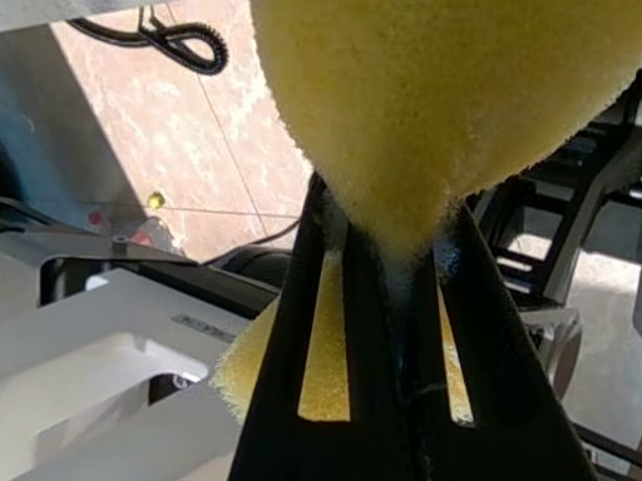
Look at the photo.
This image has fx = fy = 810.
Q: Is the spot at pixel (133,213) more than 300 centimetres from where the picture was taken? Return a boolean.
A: False
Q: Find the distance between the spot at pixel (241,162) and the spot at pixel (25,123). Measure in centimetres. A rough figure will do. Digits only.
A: 74
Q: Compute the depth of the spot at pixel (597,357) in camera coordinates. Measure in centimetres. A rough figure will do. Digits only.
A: 129
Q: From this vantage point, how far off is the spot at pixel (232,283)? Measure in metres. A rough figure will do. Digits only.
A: 0.48
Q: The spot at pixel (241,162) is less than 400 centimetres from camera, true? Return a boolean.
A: True
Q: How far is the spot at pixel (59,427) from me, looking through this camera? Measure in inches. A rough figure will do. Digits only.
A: 16
